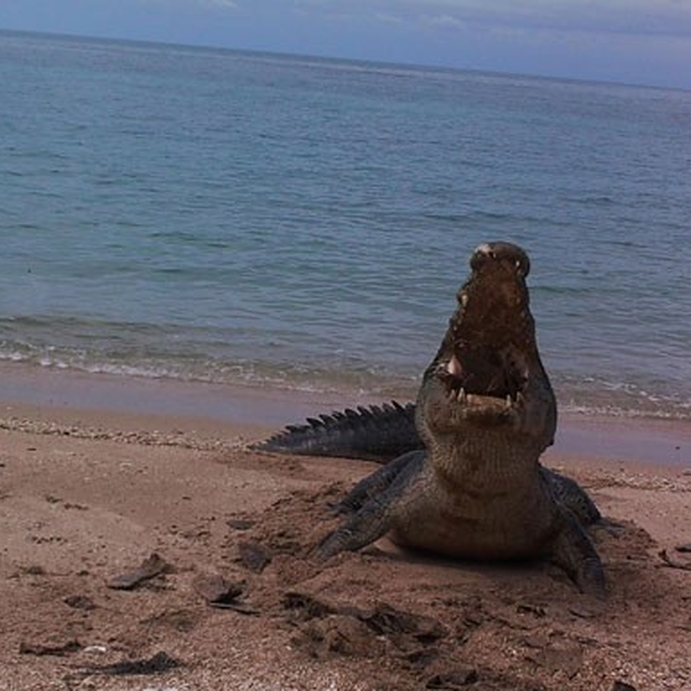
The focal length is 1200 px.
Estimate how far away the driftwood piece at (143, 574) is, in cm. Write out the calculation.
Endpoints: (108, 587), (165, 559)
True size ≈ 27.6 cm
Apparent size = √((165 - 108)² + (587 - 559)²) = 64 px
Depth = focal length · true size / apparent size = 1200 · 27.6 / 64 = 517.5 cm
